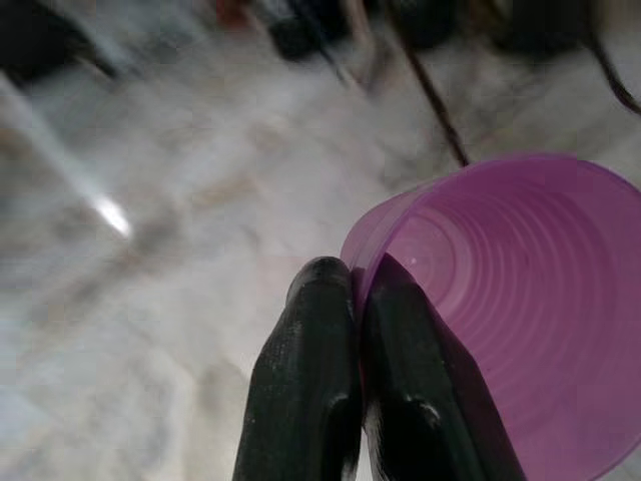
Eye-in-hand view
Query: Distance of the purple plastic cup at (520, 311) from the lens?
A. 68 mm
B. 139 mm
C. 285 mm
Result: B
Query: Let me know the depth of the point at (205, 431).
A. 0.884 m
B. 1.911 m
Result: A
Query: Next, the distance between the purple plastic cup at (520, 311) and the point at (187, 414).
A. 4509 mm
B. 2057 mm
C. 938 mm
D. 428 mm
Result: C
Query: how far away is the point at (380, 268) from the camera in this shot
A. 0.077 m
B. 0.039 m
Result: A
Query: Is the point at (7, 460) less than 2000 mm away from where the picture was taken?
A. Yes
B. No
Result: A
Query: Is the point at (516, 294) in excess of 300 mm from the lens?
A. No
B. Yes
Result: A
